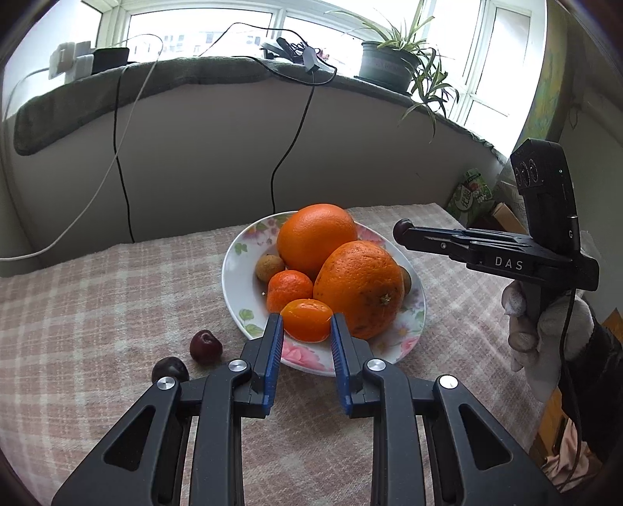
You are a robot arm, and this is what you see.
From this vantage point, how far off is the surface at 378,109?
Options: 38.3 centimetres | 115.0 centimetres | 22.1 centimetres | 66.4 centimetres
38.3 centimetres

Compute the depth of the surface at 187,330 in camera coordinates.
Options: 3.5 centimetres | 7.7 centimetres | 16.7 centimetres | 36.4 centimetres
16.7 centimetres

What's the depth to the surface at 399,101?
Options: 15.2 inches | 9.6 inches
15.2 inches

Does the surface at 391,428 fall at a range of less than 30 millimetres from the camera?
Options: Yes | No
No

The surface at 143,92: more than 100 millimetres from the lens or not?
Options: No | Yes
Yes

